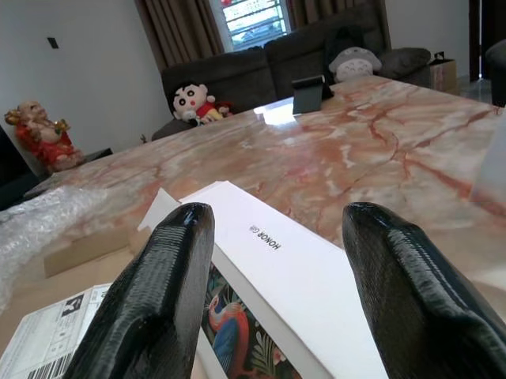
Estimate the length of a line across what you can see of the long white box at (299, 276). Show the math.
Actual size ≈ 6.5 cm
Edges: (252, 313), (337, 247)
Size in the image = √((337 - 252)² + (313 - 247)²) = 108 px
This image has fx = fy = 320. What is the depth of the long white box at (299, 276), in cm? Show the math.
Depth = focal length · actual size / size in the image = 320 · 6.5 / 108 = 19.3 cm
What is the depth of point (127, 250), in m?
0.344
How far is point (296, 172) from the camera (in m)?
0.422
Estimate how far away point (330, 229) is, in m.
0.288
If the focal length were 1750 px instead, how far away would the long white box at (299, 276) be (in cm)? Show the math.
Depth = focal length · actual size / size in the image = 1750 · 6.5 / 108 = 105.3 cm
